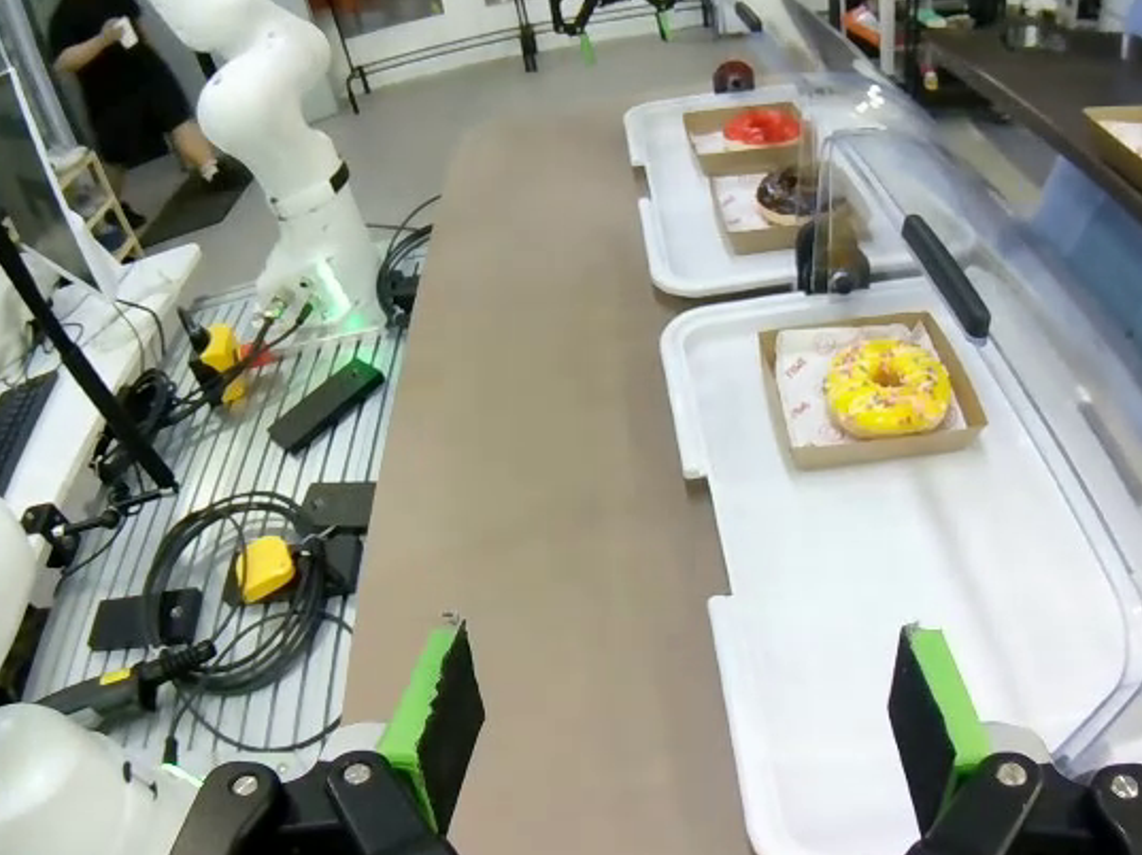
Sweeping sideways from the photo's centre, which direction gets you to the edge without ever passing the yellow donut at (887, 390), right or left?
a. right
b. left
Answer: b. left
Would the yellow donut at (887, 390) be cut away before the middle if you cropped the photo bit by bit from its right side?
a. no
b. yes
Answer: b. yes
